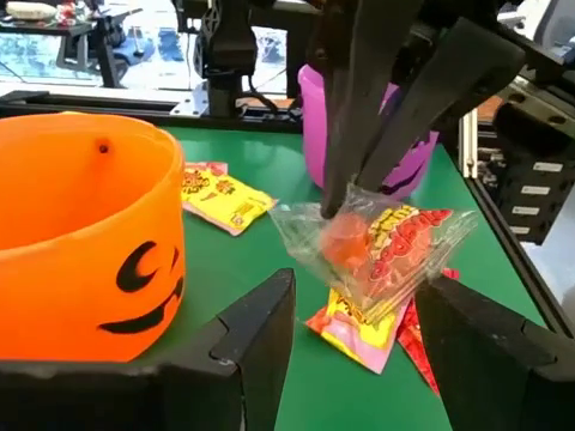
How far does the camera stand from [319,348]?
0.292m

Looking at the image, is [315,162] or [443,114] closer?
[443,114]

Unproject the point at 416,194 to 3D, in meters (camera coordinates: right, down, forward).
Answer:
(0.164, -0.027, 0.483)

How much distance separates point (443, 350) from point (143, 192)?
287 mm

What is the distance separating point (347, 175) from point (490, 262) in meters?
0.311

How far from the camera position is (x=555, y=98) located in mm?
154

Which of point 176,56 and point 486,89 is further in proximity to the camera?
point 176,56

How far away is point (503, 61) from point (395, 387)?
0.221m

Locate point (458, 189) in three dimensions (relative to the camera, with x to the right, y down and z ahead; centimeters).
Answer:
(22.5, -3.4, 49.9)

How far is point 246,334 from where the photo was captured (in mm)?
67

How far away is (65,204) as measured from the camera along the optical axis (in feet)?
1.087

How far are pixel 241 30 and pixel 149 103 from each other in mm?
229

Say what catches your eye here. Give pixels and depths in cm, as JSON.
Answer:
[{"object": "orange bucket", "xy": [42, 228], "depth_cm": 32.8}]

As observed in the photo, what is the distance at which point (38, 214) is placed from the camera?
324 millimetres

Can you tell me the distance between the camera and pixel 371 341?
29.0 cm

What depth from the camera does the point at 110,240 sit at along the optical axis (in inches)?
7.82

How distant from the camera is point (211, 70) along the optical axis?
0.581 meters

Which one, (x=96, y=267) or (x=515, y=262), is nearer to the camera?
(x=96, y=267)
